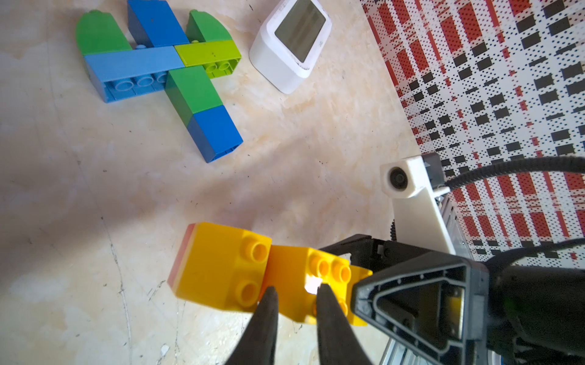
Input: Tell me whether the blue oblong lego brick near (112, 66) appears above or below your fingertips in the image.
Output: Above.
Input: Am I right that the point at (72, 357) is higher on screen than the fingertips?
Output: No.
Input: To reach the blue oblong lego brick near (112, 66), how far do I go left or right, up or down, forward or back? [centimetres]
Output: Left by 13.7 cm; up by 9.0 cm; forward by 11.1 cm.
